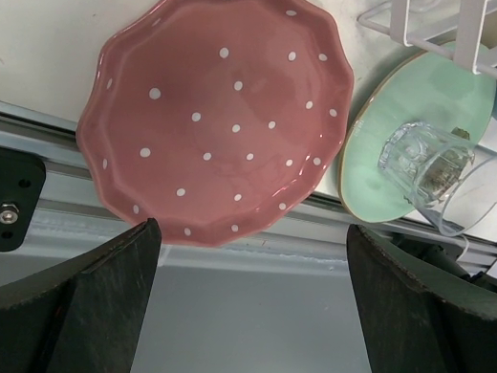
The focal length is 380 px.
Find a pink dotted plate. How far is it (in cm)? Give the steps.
Location: (214, 120)
Edge pixels: (102, 202), (331, 19)
Size in the image = √((331 - 102)² + (202 - 19)²) = 293 px
Real size ≈ 18.8 cm
Depth = focal length × real size / size in the image = 380 × 18.8 / 293 = 24.4 cm
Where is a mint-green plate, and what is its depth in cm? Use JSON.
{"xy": [428, 89], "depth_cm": 35.0}
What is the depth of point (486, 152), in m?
0.312
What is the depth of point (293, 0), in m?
0.225
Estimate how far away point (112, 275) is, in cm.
10.5
